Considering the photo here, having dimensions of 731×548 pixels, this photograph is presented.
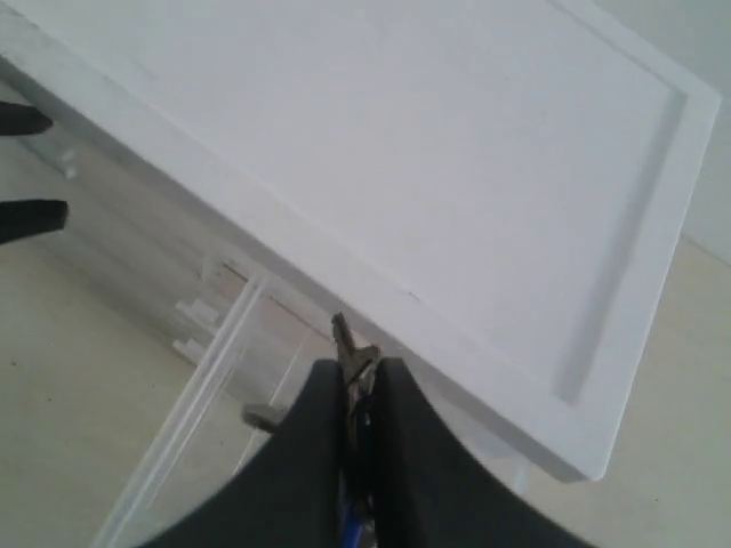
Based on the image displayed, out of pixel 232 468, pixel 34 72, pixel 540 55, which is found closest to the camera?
pixel 232 468

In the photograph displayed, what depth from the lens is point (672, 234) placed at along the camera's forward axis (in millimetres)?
280

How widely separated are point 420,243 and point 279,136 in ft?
0.24

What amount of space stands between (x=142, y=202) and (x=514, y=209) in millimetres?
178

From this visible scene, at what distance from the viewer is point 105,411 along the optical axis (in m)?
0.39

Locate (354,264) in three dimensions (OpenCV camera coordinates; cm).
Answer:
(-0.4, 0.6, 22.1)

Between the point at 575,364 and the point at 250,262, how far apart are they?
137mm

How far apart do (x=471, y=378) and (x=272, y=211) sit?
0.10 m

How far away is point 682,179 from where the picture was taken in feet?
0.99

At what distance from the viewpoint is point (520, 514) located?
6.7 cm

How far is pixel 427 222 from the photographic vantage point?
0.24 m

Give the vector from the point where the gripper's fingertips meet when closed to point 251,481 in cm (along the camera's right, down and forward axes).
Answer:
(-1.4, -0.2, -4.6)

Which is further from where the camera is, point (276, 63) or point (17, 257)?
point (17, 257)

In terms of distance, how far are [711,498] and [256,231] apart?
487 millimetres

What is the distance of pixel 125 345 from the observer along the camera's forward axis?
405 mm

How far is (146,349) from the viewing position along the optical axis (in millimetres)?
408

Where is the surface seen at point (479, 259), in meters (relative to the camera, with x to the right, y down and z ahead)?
(0.049, 0.004, 0.240)

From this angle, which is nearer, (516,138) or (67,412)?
(516,138)

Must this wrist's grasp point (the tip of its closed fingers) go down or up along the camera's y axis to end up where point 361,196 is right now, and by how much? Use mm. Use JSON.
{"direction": "up", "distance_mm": 54}

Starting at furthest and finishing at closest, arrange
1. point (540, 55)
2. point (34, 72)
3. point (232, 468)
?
point (540, 55) → point (34, 72) → point (232, 468)

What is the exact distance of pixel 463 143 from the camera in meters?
0.27

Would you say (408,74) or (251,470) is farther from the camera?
(408,74)

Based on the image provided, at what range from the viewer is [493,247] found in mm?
246

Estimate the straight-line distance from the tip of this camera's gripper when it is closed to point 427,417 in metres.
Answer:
0.03

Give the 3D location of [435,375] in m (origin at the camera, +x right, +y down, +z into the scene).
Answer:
(0.014, 0.024, 0.109)

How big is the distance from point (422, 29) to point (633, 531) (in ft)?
0.89

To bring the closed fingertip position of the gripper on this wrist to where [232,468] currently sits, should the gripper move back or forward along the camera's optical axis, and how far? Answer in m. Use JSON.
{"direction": "back", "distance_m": 0.044}
